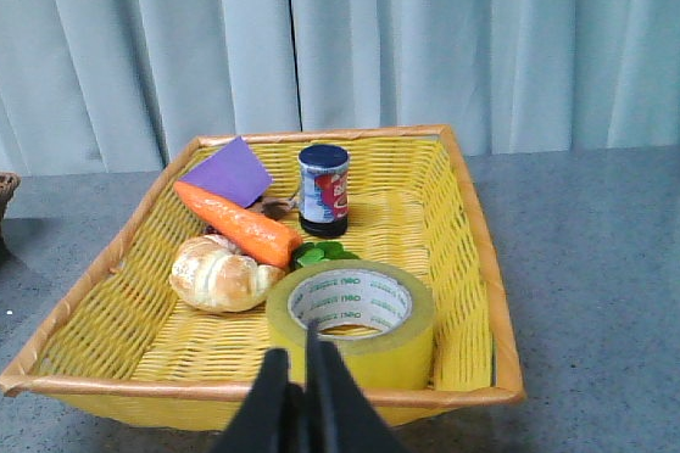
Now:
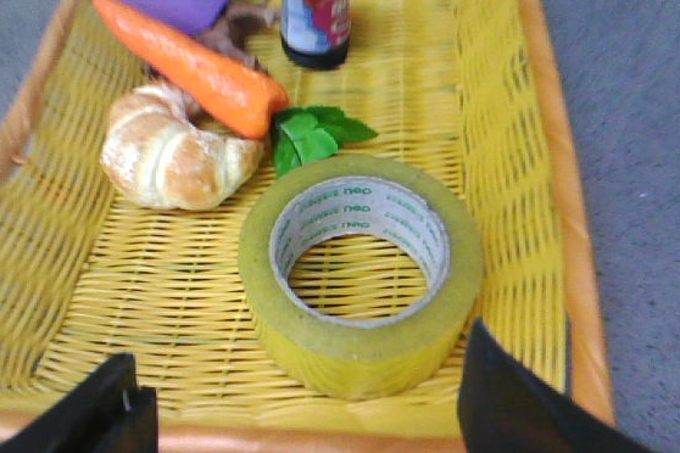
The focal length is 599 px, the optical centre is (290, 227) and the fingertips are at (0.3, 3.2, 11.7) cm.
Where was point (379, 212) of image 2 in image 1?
[367, 300]
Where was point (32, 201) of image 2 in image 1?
[118, 297]
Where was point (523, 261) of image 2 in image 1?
[466, 319]
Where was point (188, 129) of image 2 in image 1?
[233, 254]
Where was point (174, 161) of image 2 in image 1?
[223, 269]
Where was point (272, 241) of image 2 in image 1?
[290, 300]
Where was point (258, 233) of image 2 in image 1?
[280, 296]
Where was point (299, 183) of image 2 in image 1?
[310, 272]
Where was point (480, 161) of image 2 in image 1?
[441, 280]
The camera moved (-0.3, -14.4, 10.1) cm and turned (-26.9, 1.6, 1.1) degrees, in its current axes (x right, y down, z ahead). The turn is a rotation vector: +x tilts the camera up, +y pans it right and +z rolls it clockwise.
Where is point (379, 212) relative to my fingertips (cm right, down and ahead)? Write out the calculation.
In image 1: (367, 300)
Lens distortion: small
Without the rotation = (367, 300) rotated by (26.9, -1.6, -1.1) degrees = (352, 8)
Shift in y = 8 − 212 = -204 px
Pixels from centre = 8 − 227 = -219 px
Depth = (focal length × move down − pixels from centre × move ahead) / shift = (599 × (-14.4) − (-219) × 10.1) / (-204) = (-8625.6 − (-2211.9)) / (-204) = -6413.7 / (-204) = 31.4 cm
Right of the camera = (x − centre x) × depth / focal length = (379 − 290) × 31.4 / 599 = 4.7 cm
Down from the camera = (y − centre y) × depth / focal length = (212 − 227) × 31.4 / 599 = -0.8 cm
From the fingertips = (right, down, depth) − fingertips = (4.7, -0.8, 31.4) − (0.3, 3.2, 11.7) = (4.4, -4.0, 19.7) cm
Between the fingers? no
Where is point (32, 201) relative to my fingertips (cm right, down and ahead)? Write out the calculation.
In image 1: (118, 297)
Lens distortion: small
Without the rotation = (118, 297) rotated by (26.9, -1.6, -1.1) degrees = (88, 9)
Shift in y = 9 − 201 = -192 px
Pixels from centre = 9 − 227 = -218 px
Depth = (focal length × move down − pixels from centre × move ahead) / shift = (599 × (-14.4) − (-218) × 10.1) / (-192) = (-8625.6 − (-2201.8)) / (-192) = -6423.8 / (-192) = 33.5 cm
Right of the camera = (x − centre x) × depth / focal length = (32 − 290) × 33.5 / 599 = -14.4 cm
Down from the camera = (y − centre y) × depth / focal length = (201 − 227) × 33.5 / 599 = -1.5 cm
From the fingertips = (right, down, depth) − fingertips = (-14.4, -1.5, 33.5) − (0.3, 3.2, 11.7) = (-14.7, -4.7, 21.8) cm
Between the fingers? no
